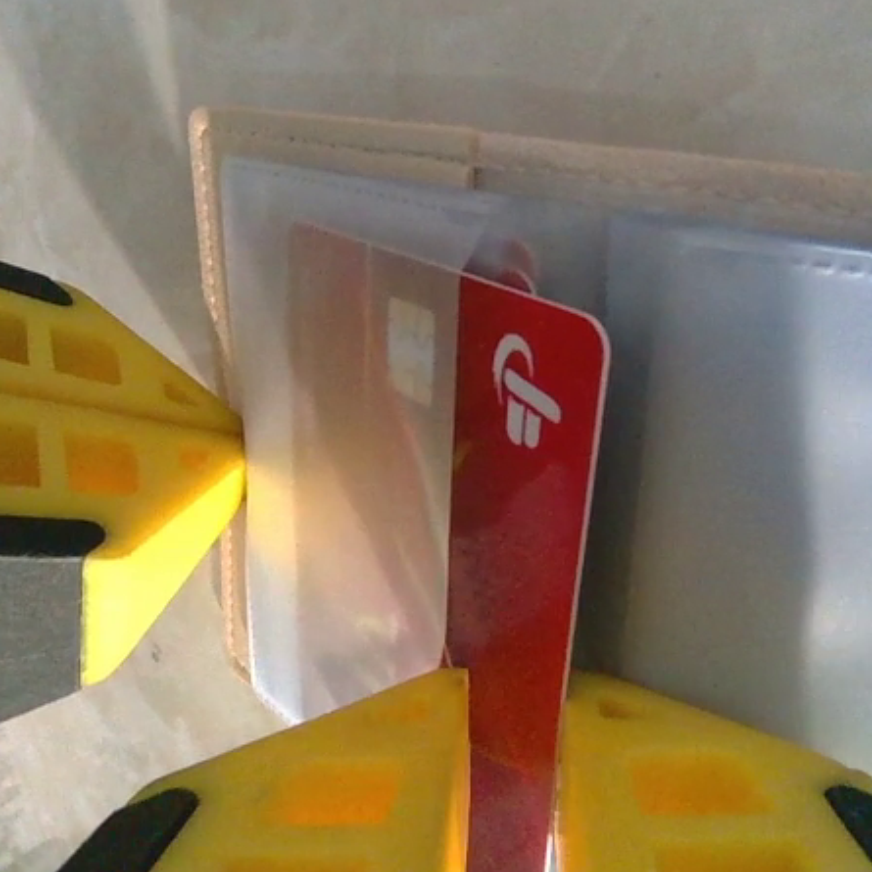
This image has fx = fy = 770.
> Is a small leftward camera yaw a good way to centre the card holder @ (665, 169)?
No.
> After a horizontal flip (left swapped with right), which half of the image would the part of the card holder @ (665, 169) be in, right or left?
Left.
